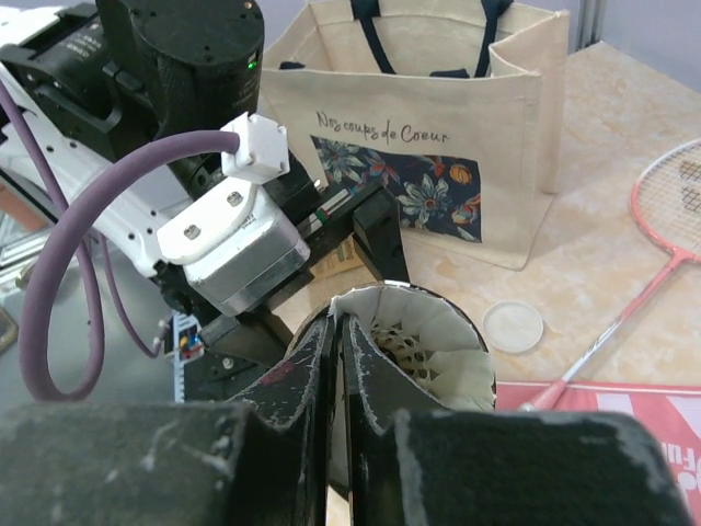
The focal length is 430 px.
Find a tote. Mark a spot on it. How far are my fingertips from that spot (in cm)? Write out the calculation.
Where the fingertips would meet: at (339, 325), depth ≈ 14.9 cm
Tote: at (432, 98), depth ≈ 40.0 cm
Forward = object depth - fingertip depth = 40.0 - 14.9 = 25.1 cm
Right of the fingertips ≈ 8.0 cm
Down from the fingertips ≈ -17.8 cm
Straight-line distance = √(forward² + right² + down²) = √(25.1² + 8.0² + (-17.8)²) = 31.8 cm
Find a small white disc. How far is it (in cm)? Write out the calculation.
Location: (512, 326)
Opposite edges: (483, 327), (543, 327)
Size in pixels = 543 - 483 = 60 px
True size ≈ 6.5 cm
Depth = focal length × true size / size in pixels = 430 × 6.5 / 60 = 46.6 cm
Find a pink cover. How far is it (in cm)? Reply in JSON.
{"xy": [668, 410], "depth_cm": 38.6}
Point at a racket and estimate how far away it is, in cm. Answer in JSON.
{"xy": [665, 197], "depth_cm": 53.3}
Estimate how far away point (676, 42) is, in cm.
64.6
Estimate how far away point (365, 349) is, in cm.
11.0
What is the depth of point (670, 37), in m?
0.653
